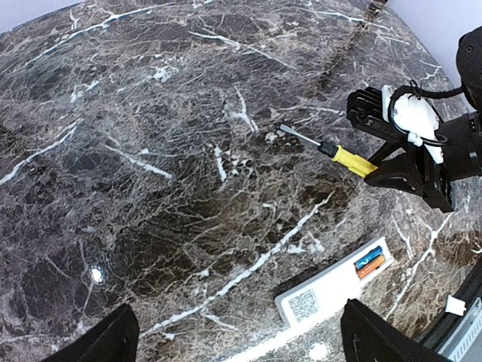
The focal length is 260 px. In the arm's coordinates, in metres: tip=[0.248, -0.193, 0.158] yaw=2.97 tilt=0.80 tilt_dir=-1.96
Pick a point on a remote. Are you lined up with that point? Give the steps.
Remote: pixel (335, 290)
Going straight down, the gripper lands at: (205, 293)
Gap right in the image ~ 0.127 m
Gap up in the image ~ -0.003 m
Image right, in the arm's axes = (cos(yaw), sin(yaw)) = (cos(2.97), sin(2.97)) = (-0.985, 0.171)
Image up, in the arm's axes = (-sin(yaw), cos(yaw)) = (-0.171, -0.985)
Move = gap right * image right + gap up * image up = 0.127 * (-0.985, 0.171) + (-0.003) * (-0.171, -0.985) = (-0.125, 0.025) m
New position = tip + move = (0.248, -0.193) + (-0.125, 0.025) = (0.123, -0.168) m
Length of the move = sqrt((-0.125)**2 + 0.025**2) = 0.127 m
Lined up (within 0.02 m)? 0.127 >= 0.02, so no
